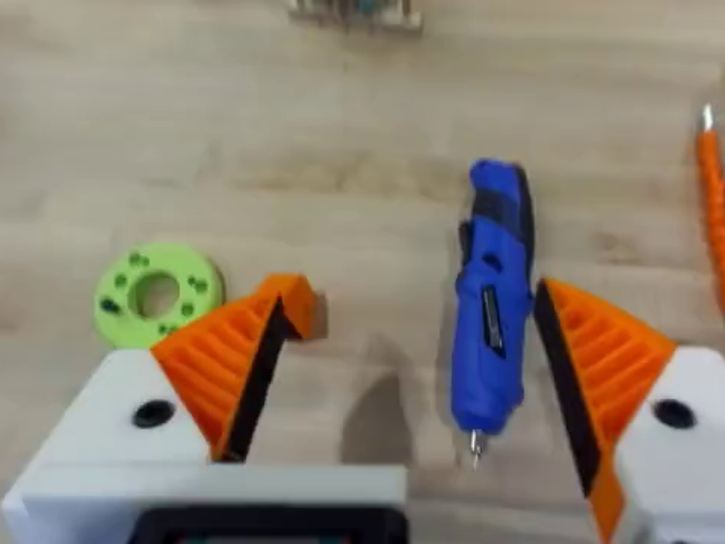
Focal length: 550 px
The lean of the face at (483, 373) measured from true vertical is 83 deg.
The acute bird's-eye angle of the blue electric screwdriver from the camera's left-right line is 83 deg.
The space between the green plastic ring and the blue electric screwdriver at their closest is 17.0 cm.
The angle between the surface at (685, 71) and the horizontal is 0 deg.
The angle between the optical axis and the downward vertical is 23 deg.
